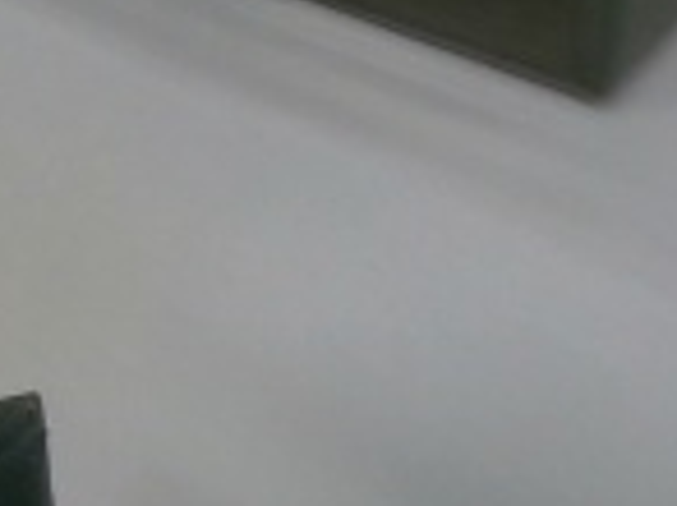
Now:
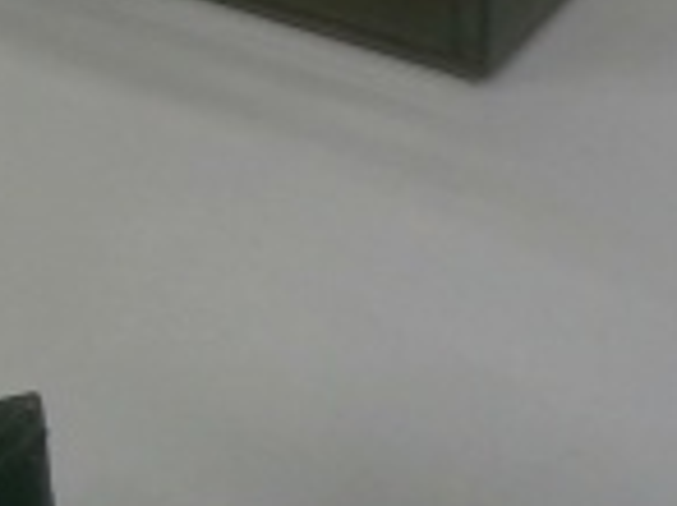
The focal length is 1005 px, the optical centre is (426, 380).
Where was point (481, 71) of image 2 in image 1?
[597, 91]
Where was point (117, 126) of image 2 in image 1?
[238, 137]
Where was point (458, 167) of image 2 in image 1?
[573, 193]
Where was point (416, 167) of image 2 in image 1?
[531, 191]
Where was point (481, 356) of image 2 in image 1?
[592, 393]
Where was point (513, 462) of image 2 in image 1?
[622, 504]
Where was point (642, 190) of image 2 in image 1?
out of view
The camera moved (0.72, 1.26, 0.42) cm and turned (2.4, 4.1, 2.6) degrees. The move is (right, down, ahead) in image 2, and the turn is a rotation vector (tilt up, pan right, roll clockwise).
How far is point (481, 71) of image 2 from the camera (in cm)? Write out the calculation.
Same point in image 1: (597, 91)
Lens distortion: small
Corrected for the turn = (597, 91) rotated by (-2.4, -4.1, -2.6) degrees = (510, 133)
Shift in y = 133 - 71 = 62 px
Pixels from centre = 133 - 380 = -247 px
Depth = (focal length * move down - pixels from centre * move ahead) / shift = (1005 * 1.26 - (-247) * 0.42) / 62 = (1266.3 - (-103.74)) / 62 = 1370.04 / 62 = 22.1 cm
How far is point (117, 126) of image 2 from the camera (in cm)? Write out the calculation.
Same point in image 1: (238, 137)
Lens distortion: small
Corrected for the turn = (238, 137) rotated by (-2.4, -4.1, -2.6) degrees = (154, 188)
Shift in y = 188 - 126 = 62 px
Pixels from centre = 188 - 380 = -192 px
Depth = (focal length * move down - pixels from centre * move ahead) / shift = (1005 * 1.26 - (-192) * 0.42) / 62 = (1266.3 - (-80.64)) / 62 = 1346.94 / 62 = 21.7 cm
